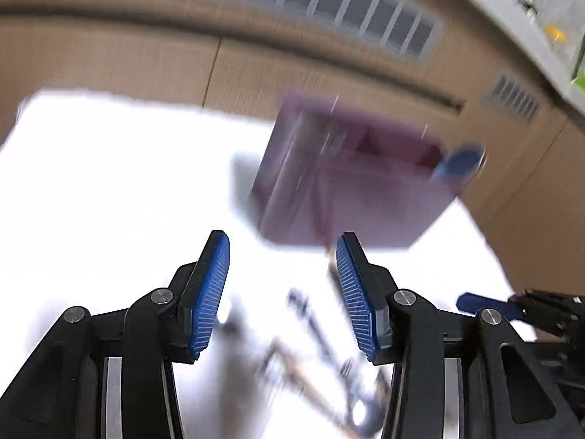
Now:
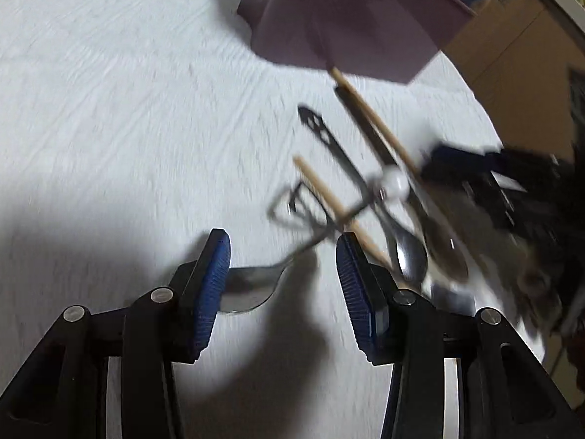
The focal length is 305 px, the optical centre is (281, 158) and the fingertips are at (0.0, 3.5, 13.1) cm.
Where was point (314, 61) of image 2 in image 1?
[313, 240]
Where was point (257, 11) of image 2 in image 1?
[267, 190]
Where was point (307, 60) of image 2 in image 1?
[307, 239]
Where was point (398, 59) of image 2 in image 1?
[402, 226]
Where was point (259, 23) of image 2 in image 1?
[267, 204]
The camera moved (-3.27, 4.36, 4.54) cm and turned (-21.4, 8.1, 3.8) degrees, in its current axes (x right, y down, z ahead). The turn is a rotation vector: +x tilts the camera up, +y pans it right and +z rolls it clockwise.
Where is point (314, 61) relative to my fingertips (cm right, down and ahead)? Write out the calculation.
Match in image 1: (313, 240)
Lens distortion: too large to triangulate
Depth ≈ 21.3 cm
Right of the camera ≈ 2.4 cm
Down from the camera ≈ -7.0 cm
Offset = (right, down, depth) − fingertips = (2.4, -7.0, 21.3) − (0.0, 3.5, 13.1) = (2.4, -10.5, 8.2) cm
Between the fingers? no
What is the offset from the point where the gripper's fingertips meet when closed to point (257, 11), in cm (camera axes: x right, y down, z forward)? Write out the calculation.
Match in image 1: (267, 190)
Lens distortion: too large to triangulate
Depth ≈ 20.5 cm
Right of the camera ≈ -1.8 cm
Down from the camera ≈ -10.8 cm
Offset = (right, down, depth) − fingertips = (-1.8, -10.8, 20.5) − (0.0, 3.5, 13.1) = (-1.8, -14.3, 7.4) cm
Between the fingers? no
